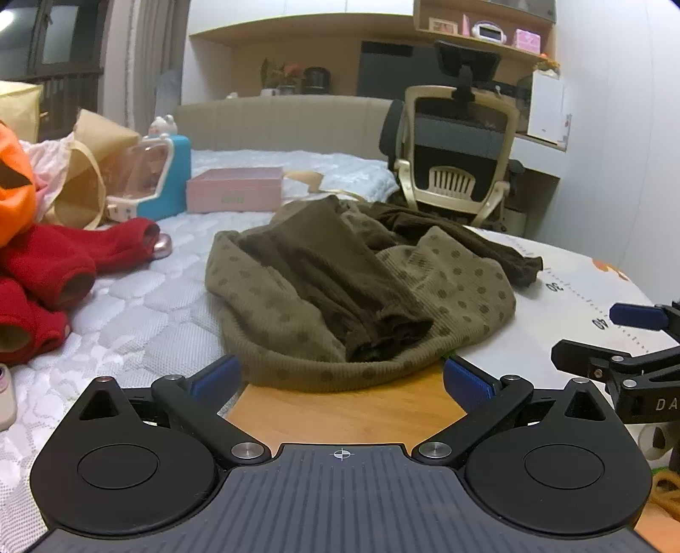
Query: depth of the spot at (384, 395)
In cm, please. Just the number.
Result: 23.0
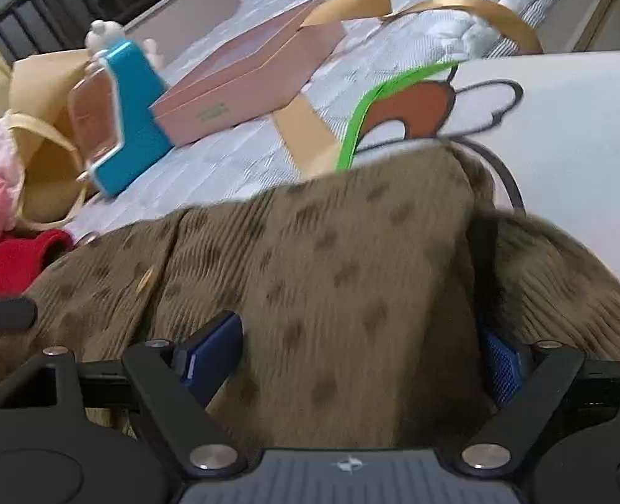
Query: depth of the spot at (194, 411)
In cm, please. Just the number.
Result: 7.2
